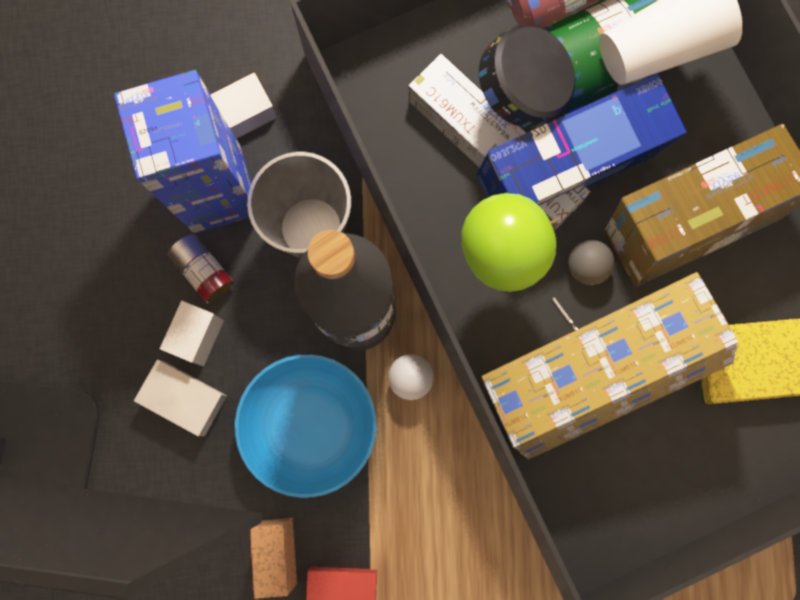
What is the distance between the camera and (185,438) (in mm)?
893

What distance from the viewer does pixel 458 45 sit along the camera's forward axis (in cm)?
94.5

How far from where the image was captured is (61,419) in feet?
2.910

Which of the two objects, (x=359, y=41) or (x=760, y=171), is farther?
(x=359, y=41)

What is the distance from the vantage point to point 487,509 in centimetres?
87.9

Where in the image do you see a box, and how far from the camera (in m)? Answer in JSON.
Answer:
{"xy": [273, 558], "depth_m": 0.809}

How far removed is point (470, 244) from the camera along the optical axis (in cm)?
77.2

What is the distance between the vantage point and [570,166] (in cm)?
82.4

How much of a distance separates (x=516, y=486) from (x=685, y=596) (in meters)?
0.209

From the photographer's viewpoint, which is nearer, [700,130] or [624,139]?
[624,139]

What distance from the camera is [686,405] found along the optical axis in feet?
2.916

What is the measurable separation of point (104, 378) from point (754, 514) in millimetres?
631

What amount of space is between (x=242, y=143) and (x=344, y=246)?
1.207 feet

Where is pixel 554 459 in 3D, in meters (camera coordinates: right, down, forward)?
(0.147, 0.152, 0.883)

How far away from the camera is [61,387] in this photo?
35.17 inches

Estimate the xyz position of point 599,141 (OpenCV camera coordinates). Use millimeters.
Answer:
(178, -141, 827)

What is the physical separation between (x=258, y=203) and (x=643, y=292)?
38.1 cm

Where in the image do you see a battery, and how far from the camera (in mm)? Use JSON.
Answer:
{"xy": [200, 268], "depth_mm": 884}

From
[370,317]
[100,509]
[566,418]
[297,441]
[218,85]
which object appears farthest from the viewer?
[218,85]
